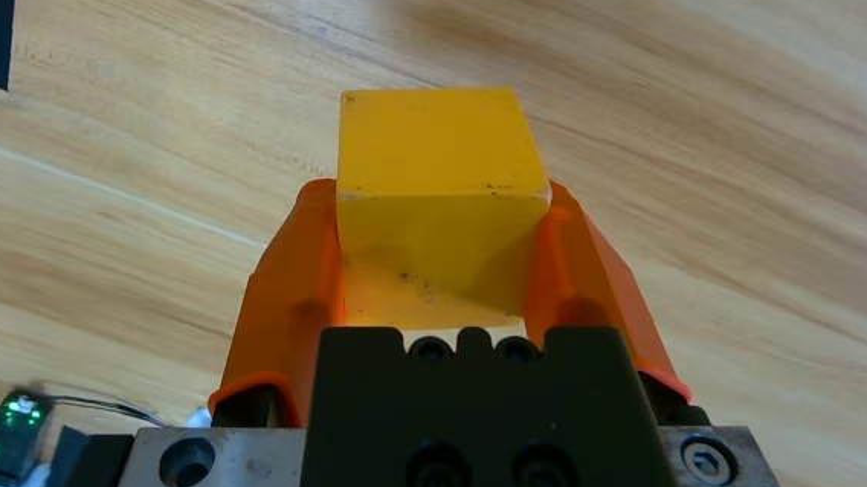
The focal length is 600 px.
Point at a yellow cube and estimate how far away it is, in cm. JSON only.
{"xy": [444, 193], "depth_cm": 11.7}
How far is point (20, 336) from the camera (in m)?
0.30
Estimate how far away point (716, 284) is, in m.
0.25
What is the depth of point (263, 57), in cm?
21.5
